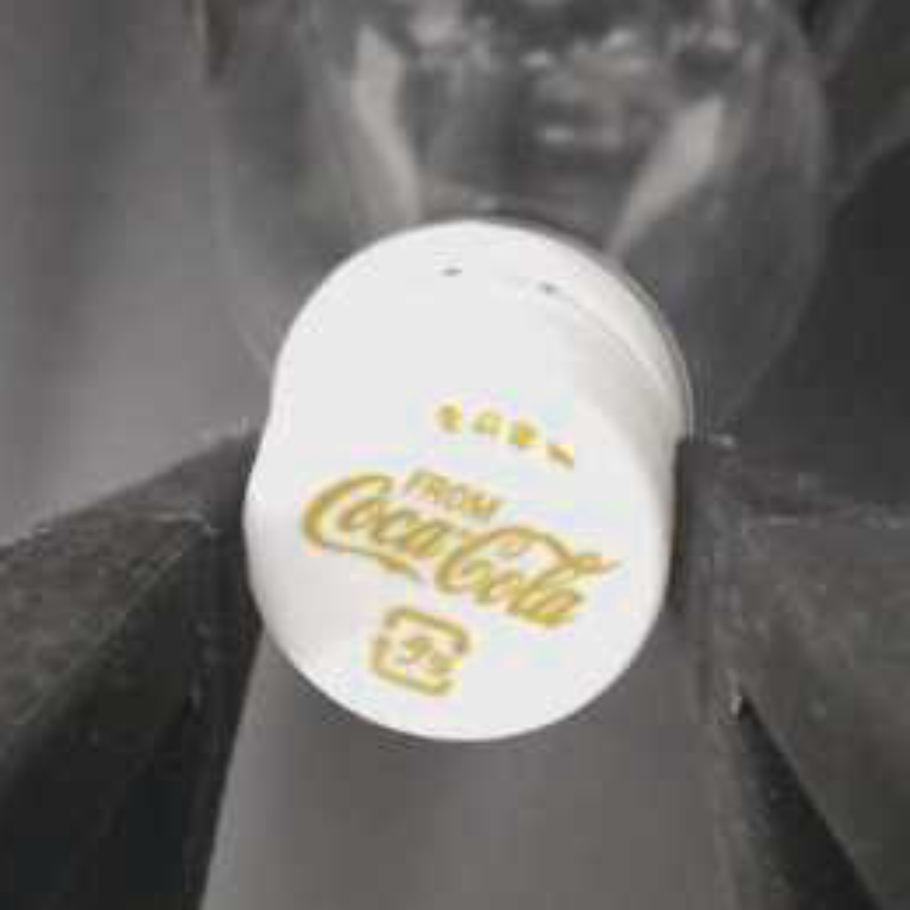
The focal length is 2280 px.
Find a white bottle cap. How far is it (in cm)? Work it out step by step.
Pixel: (463, 512)
Edges: (435, 740), (493, 222)
Span in the image = sqrt((493 - 435)^2 + (740 - 222)^2) = 521 px
Physical span ≈ 3.9 cm
Depth = focal length * physical span / span in the image = 2280 * 3.9 / 521 = 17.1 cm
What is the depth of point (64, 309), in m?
0.378
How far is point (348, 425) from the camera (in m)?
0.156
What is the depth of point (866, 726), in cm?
10.6
